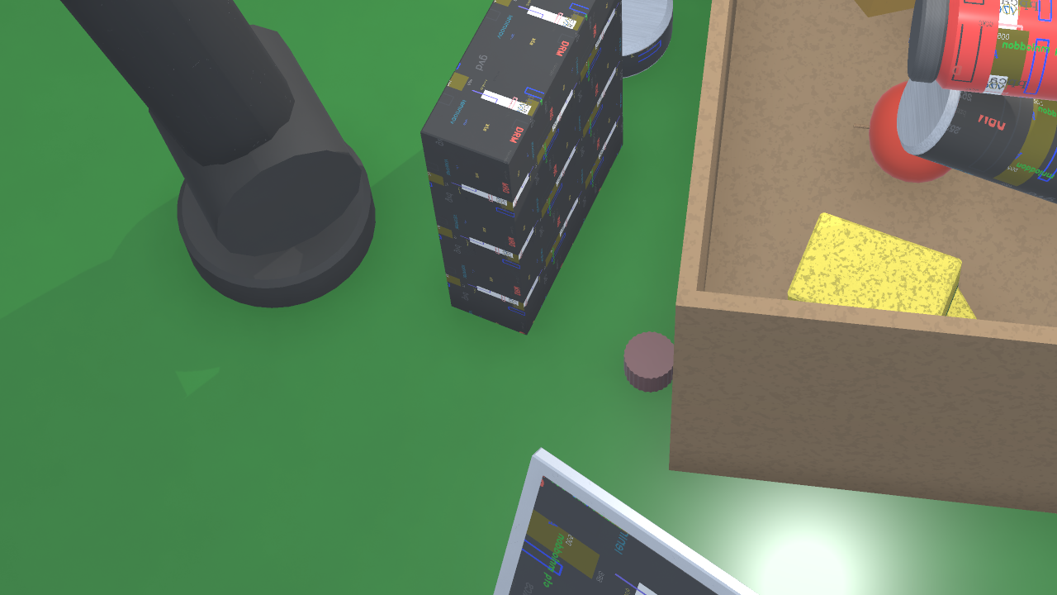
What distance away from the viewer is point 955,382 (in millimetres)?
1035

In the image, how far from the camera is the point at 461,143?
3.495 ft

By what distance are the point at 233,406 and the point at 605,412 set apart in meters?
0.234

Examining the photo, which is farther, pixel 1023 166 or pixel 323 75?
pixel 323 75

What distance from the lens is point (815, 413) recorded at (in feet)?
3.591

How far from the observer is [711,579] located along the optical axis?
3.156 feet

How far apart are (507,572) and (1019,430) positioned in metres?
0.292

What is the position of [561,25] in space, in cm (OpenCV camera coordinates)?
(1.9, -15.3, 109.8)

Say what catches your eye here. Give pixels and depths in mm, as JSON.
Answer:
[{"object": "sponge", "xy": [873, 270], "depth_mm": 1171}]

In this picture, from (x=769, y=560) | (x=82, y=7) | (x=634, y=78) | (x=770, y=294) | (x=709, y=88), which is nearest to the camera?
(x=82, y=7)

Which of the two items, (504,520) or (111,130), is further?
(111,130)

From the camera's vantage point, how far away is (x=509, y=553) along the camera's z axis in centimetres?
105.0

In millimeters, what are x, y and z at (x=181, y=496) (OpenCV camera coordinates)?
(-213, 122, 1204)

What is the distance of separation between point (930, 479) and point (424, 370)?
319mm

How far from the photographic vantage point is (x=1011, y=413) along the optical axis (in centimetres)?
105.9

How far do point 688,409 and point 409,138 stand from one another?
315mm

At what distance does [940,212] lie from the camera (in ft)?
4.157

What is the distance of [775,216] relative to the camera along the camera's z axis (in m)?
1.272
